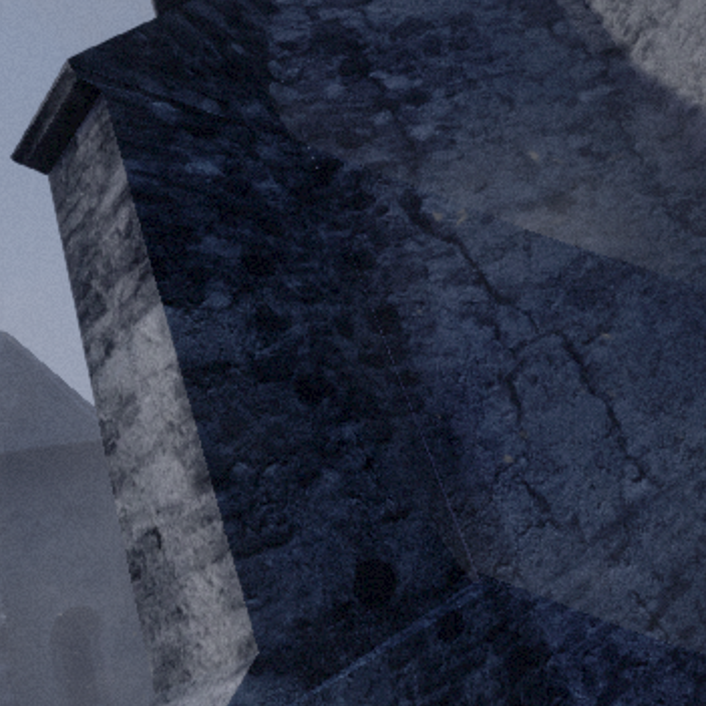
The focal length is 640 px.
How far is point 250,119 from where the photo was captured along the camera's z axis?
11.3 feet

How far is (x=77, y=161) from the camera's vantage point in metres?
2.99

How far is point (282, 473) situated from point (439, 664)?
918 mm

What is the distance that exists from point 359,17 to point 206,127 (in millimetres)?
1642

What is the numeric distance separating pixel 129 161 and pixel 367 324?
52.3 inches

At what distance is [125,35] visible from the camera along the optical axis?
9.80ft

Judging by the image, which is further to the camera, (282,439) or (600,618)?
(600,618)

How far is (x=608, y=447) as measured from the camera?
321cm

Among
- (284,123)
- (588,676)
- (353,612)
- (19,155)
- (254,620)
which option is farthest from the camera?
(284,123)

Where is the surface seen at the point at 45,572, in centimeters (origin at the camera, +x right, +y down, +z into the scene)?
(-604, 419, 1446)

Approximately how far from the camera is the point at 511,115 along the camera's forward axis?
3.89 meters

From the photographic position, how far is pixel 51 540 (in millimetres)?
14773

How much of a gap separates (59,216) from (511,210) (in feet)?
7.80

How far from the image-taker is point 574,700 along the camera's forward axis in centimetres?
284

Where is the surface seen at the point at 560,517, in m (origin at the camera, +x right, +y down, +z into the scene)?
(0.98, 0.75, 3.08)

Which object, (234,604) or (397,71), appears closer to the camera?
(234,604)

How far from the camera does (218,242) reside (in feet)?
9.31

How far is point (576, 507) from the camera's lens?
310 cm

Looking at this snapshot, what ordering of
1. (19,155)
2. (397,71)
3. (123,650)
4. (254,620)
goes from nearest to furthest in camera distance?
1. (254,620)
2. (19,155)
3. (397,71)
4. (123,650)

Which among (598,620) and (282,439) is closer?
(282,439)

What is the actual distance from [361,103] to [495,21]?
1300mm

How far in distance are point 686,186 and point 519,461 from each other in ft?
7.03

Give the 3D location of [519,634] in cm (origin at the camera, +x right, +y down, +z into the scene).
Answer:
(73, 117, 291)
